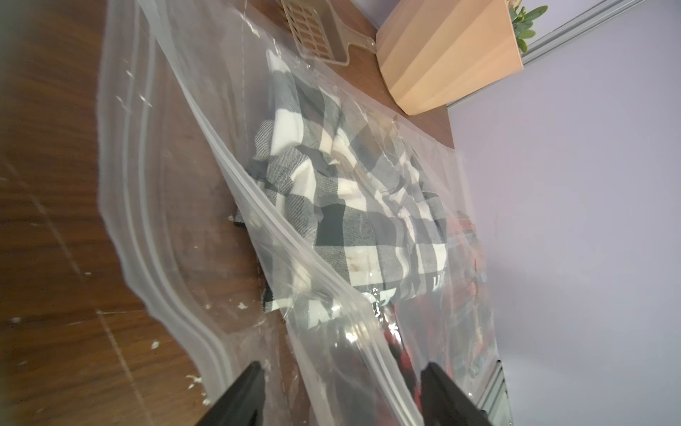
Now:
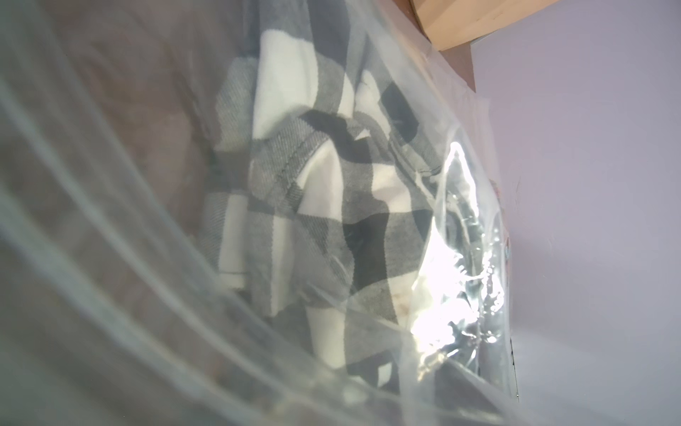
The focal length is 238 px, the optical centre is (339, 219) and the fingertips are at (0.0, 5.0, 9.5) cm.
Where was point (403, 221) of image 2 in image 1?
[358, 214]
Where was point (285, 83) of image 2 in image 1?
[286, 131]
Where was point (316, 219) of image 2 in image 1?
[298, 196]
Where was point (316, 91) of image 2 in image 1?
[302, 135]
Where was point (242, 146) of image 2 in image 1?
[265, 158]
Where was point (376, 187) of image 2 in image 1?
[340, 192]
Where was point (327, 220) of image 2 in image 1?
[303, 197]
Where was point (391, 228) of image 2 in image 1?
[348, 216]
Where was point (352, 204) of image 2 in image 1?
[323, 198]
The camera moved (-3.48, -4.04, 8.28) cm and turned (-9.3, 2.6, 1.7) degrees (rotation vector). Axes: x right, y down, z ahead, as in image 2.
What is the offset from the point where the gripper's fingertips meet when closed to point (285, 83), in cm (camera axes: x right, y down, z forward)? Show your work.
In image 1: (286, 131)
Lens distortion: small
Without the rotation = (286, 131) rotated by (9.3, -2.6, -1.7) degrees = (266, 84)
Disparity in x = 266 - 285 = -19 px
Pixels from centre = 266 - 339 = -73 px
Depth = (focal length · move right - pixels from centre · move ahead) / disparity = (238 · (-3.48) - (-73) · 8.28) / (-19) = (-828.24 - (-604.44)) / (-19) = -223.8 / (-19) = 11.8 cm
Right of the camera ≈ -2.7 cm
Down from the camera ≈ -6.3 cm
Offset = (right, down, depth) - fingertips = (-2.7, -6.3, 11.8) - (0.0, 5.0, 9.5) = (-2.7, -11.3, 2.3) cm
Between the fingers? no
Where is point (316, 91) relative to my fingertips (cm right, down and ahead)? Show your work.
In image 1: (302, 135)
Lens distortion: small
Without the rotation = (302, 135) rotated by (9.3, -2.6, -1.7) degrees = (284, 89)
Disparity in x = 284 - 316 = -32 px
Pixels from centre = 284 - 339 = -55 px
Depth = (focal length · move right - pixels from centre · move ahead) / disparity = (238 · (-3.48) - (-55) · 8.28) / (-32) = (-828.24 - (-455.4)) / (-32) = -372.84 / (-32) = 11.7 cm
Right of the camera ≈ -1.1 cm
Down from the camera ≈ -5.9 cm
Offset = (right, down, depth) - fingertips = (-1.1, -5.9, 11.7) - (0.0, 5.0, 9.5) = (-1.1, -10.9, 2.2) cm
Between the fingers? no
